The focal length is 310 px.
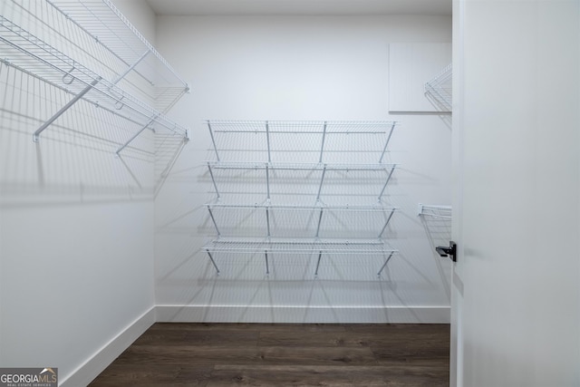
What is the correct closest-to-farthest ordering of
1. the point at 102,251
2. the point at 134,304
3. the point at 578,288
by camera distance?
the point at 578,288 → the point at 102,251 → the point at 134,304

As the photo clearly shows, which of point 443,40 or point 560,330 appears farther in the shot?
point 443,40

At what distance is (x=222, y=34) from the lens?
8.27ft

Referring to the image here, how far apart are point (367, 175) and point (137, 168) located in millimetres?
1784

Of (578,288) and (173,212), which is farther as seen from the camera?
(173,212)

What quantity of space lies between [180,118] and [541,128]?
240 centimetres

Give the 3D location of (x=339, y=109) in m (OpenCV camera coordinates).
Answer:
(0.41, -0.69, 2.53)

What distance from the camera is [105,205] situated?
1.85 metres

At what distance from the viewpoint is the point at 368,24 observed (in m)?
2.52

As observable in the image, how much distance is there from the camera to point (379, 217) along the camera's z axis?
8.36 ft

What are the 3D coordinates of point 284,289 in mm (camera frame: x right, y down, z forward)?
(-49, 794, 2537)

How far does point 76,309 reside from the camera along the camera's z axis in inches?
63.2

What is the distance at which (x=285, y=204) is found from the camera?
254 cm

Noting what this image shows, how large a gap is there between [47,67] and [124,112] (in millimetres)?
685

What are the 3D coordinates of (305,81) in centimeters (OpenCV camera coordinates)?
(13, -92, 253)

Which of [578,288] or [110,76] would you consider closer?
[578,288]

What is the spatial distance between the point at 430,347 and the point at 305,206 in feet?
4.38

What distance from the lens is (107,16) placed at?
182 centimetres

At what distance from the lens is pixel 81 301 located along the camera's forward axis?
1.63 metres

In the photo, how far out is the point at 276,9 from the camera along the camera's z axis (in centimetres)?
244

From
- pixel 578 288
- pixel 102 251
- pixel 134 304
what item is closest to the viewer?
pixel 578 288

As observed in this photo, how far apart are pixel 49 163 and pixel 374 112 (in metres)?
2.20

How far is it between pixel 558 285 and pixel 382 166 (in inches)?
68.6
